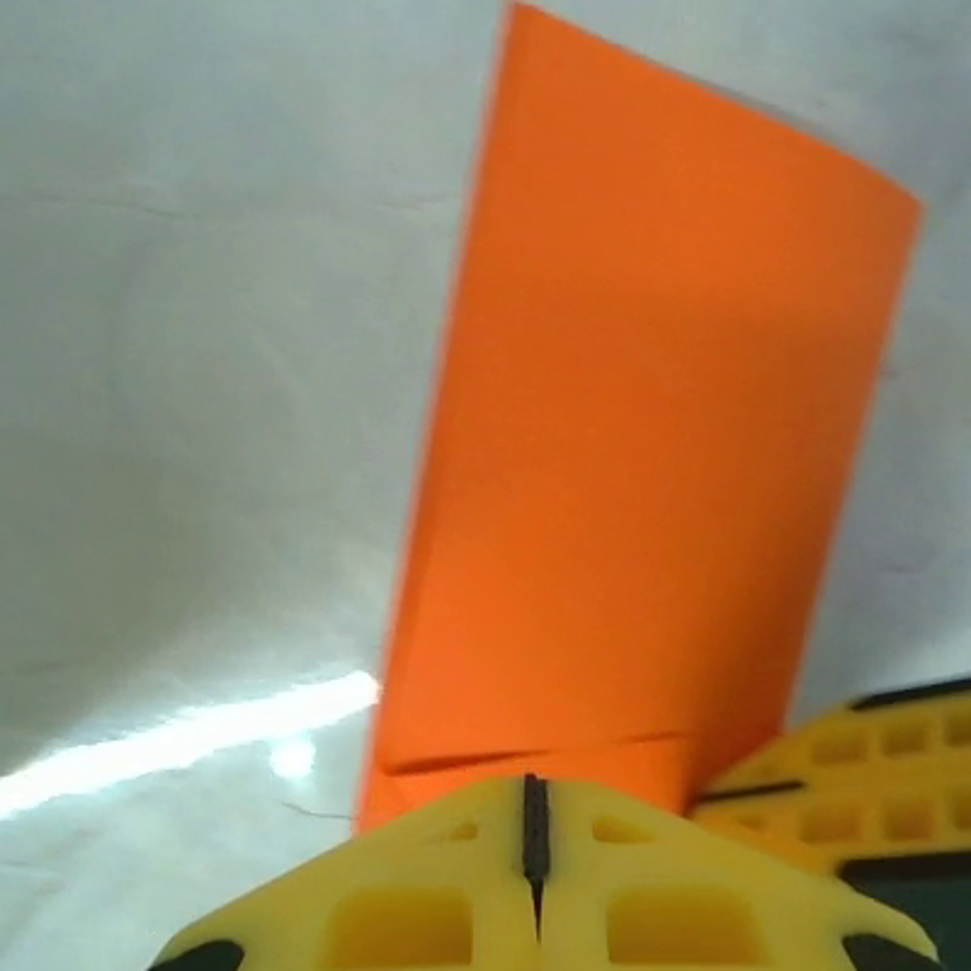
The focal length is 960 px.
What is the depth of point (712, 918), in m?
0.071
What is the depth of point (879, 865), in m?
0.143
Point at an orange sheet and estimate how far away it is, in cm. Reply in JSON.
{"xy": [680, 277], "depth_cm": 14.5}
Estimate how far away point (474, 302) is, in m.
0.121
